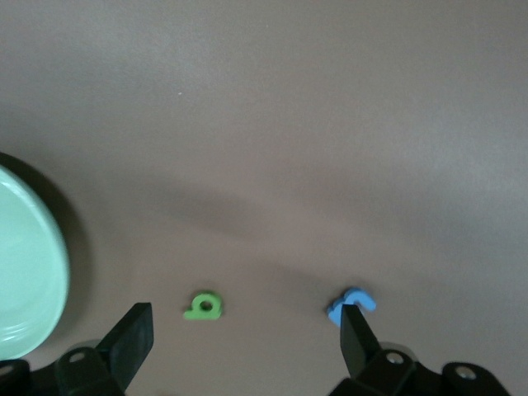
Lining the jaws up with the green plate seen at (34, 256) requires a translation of 195 mm left and 4 mm up.
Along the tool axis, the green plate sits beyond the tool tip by 115 mm.
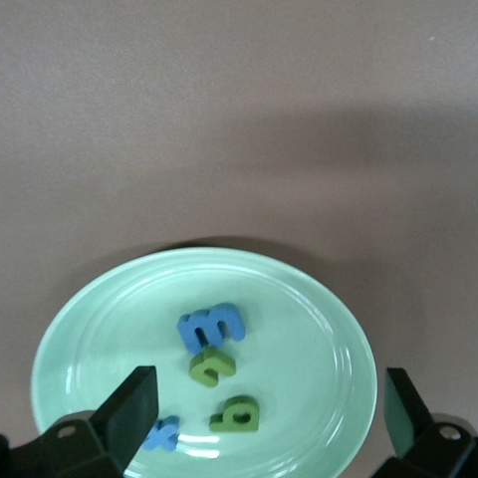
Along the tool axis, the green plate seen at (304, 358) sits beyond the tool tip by 86 mm.
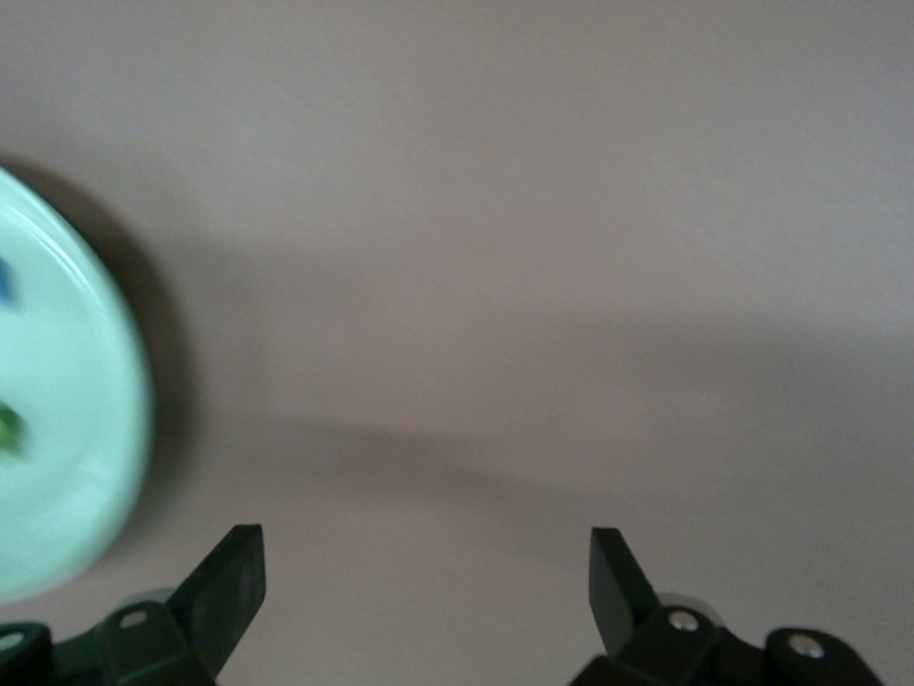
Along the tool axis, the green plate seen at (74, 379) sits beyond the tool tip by 83 mm.
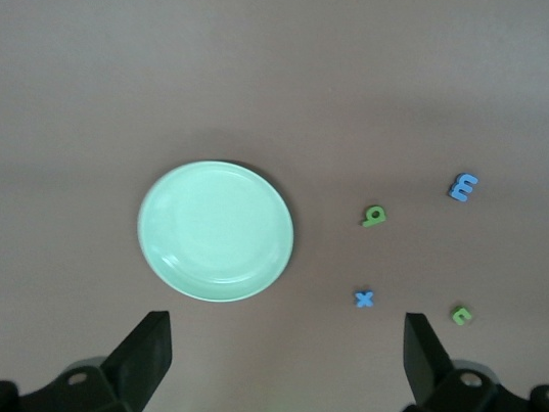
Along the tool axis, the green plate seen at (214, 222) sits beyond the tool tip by 373 mm.
